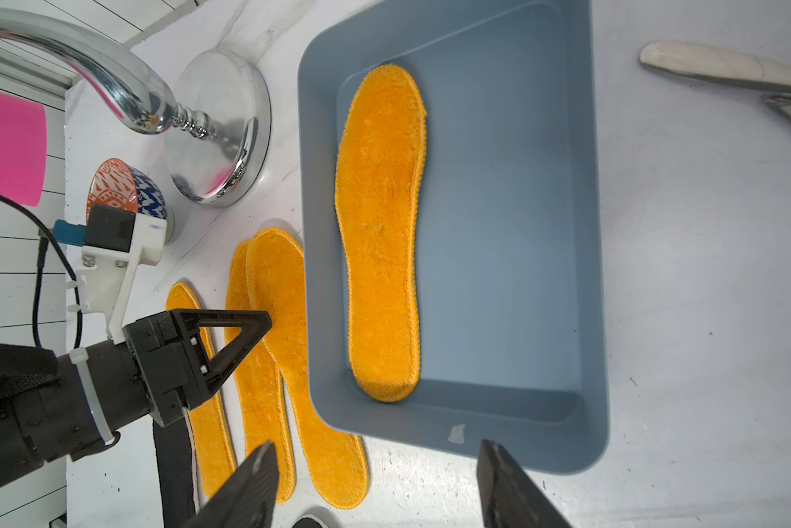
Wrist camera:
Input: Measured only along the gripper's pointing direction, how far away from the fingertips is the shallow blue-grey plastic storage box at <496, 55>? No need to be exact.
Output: approximately 19 centimeters
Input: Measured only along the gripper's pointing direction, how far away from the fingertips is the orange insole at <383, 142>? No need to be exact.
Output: approximately 19 centimeters
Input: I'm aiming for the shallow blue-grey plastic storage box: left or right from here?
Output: right
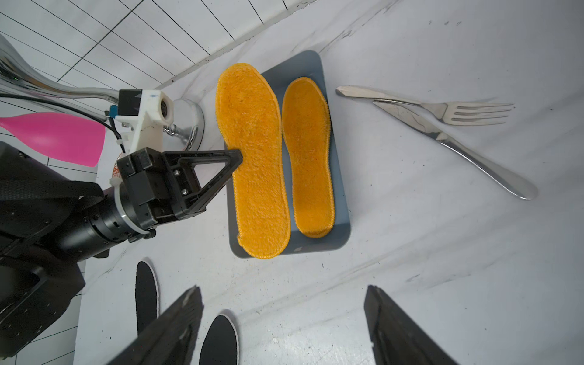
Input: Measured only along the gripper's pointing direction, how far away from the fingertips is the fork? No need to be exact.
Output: approximately 19 centimeters
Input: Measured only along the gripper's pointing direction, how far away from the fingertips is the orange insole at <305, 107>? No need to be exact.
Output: approximately 27 centimeters
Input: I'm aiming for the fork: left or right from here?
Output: right
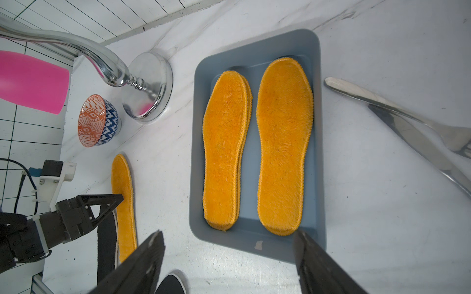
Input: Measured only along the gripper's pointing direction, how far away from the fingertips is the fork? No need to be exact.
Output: approximately 16 centimeters
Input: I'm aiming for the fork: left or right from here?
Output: right
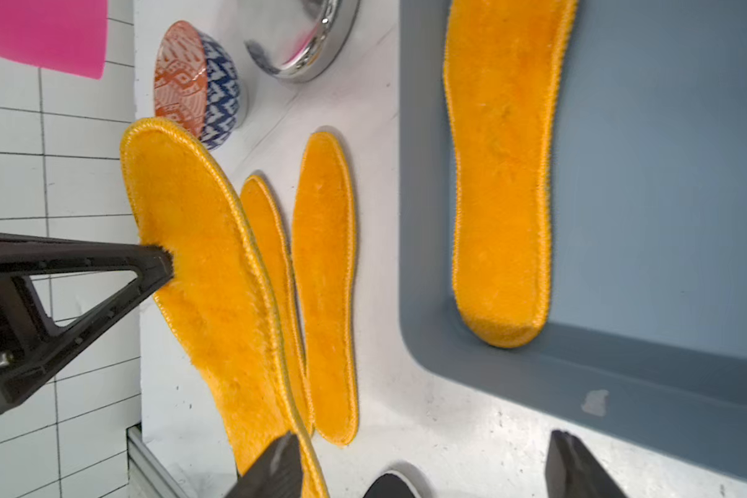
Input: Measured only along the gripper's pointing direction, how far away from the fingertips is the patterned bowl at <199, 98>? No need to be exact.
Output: approximately 30 centimeters
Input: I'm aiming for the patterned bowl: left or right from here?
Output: left
